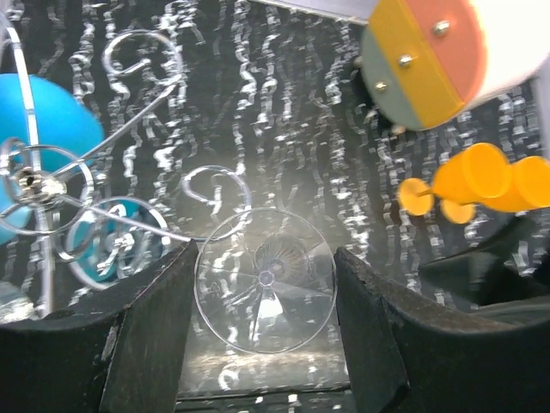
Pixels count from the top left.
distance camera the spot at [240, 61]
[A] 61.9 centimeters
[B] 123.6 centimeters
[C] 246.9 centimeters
[A] 61.9 centimeters
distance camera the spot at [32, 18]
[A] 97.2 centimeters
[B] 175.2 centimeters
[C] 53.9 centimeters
[C] 53.9 centimeters
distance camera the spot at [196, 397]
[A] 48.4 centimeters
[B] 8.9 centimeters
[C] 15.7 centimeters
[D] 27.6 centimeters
[A] 48.4 centimeters
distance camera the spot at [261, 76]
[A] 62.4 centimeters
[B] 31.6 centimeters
[A] 62.4 centimeters
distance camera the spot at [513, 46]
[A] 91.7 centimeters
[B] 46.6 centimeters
[B] 46.6 centimeters
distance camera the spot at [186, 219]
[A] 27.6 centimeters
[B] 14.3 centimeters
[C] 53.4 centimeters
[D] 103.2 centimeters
[C] 53.4 centimeters
